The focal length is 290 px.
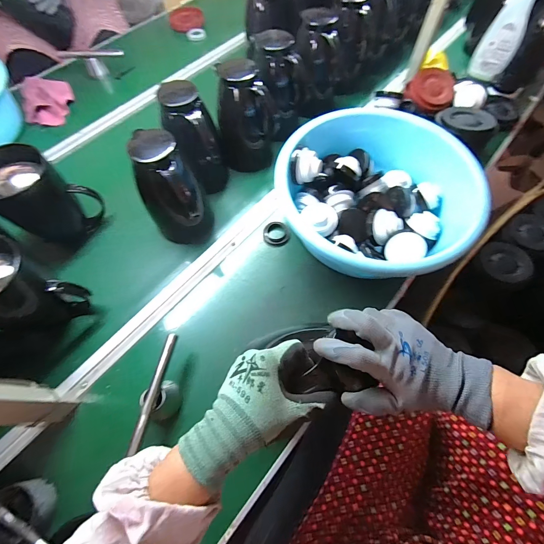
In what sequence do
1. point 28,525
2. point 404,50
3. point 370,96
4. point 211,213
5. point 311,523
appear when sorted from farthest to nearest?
point 404,50 → point 370,96 → point 211,213 → point 28,525 → point 311,523

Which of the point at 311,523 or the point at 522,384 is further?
the point at 311,523

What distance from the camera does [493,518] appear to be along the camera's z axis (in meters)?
0.35

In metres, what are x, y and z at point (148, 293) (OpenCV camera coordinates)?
(-0.268, 0.047, 0.638)

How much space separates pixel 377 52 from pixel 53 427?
1.17m

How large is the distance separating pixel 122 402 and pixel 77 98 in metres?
0.89

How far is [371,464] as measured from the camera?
0.37 m

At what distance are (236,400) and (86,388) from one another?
38.2 centimetres

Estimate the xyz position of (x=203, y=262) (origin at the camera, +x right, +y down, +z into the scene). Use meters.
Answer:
(-0.147, -0.022, 0.627)

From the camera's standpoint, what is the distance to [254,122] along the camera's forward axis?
0.64m

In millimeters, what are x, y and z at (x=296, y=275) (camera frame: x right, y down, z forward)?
(51, 6, 600)

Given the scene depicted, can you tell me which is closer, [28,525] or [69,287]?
[28,525]

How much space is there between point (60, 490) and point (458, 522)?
0.57 m

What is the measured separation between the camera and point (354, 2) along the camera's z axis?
2.265 ft

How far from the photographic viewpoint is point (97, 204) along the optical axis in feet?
2.05

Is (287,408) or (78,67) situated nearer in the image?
(287,408)

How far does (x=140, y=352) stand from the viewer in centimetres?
56.9

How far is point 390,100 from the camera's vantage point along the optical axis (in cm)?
75.4

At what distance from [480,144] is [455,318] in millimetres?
451

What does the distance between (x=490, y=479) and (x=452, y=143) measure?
0.56 m

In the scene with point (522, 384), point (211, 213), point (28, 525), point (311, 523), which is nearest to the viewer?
point (522, 384)

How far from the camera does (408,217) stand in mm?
605

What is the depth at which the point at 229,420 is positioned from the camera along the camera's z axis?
273 millimetres
